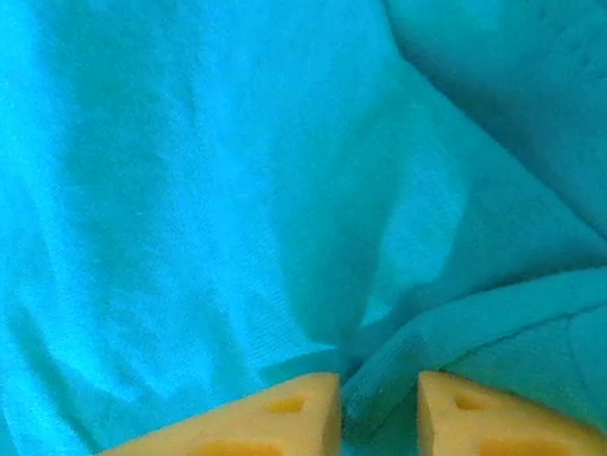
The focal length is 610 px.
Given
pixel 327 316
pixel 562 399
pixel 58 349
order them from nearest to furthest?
1. pixel 562 399
2. pixel 327 316
3. pixel 58 349

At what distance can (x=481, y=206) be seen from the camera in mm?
87

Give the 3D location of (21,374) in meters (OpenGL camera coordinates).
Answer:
(-0.066, -0.034, -0.156)

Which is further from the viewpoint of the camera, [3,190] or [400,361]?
[3,190]

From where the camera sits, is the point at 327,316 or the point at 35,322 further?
the point at 35,322

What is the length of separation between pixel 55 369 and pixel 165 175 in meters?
0.06

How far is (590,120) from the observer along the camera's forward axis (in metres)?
0.08

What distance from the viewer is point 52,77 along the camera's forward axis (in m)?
0.12

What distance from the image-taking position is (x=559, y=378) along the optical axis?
0.251 ft

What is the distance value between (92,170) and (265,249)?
0.137 ft

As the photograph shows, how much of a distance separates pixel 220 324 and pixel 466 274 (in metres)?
0.05

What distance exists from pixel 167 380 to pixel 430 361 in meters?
0.06

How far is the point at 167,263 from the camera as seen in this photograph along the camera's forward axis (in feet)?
0.42

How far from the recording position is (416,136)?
91 millimetres

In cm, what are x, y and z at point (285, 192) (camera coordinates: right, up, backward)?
(-0.3, 0.6, -10.6)

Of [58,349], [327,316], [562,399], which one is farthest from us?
[58,349]

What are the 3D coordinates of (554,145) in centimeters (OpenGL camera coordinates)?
(3.6, 1.2, -8.3)

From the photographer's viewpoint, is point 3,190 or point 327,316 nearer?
point 327,316

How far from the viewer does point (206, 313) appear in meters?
0.13

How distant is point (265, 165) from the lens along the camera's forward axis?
10.7 centimetres

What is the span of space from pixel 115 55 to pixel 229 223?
1.55 inches

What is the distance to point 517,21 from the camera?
8.0cm

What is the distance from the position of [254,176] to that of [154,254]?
0.03m
